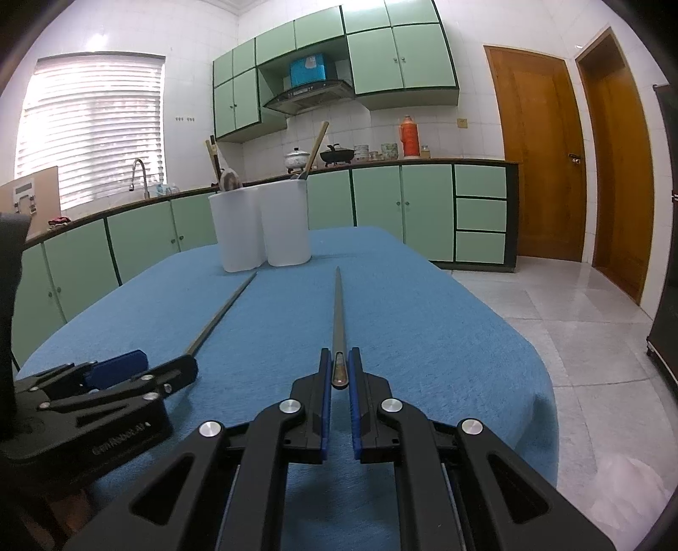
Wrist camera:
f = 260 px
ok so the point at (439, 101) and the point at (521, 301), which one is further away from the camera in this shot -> The point at (439, 101)
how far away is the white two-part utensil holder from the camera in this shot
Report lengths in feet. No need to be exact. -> Approx. 1 ft
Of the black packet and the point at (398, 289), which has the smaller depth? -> Black packet not found
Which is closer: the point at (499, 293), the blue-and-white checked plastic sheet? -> Not in frame
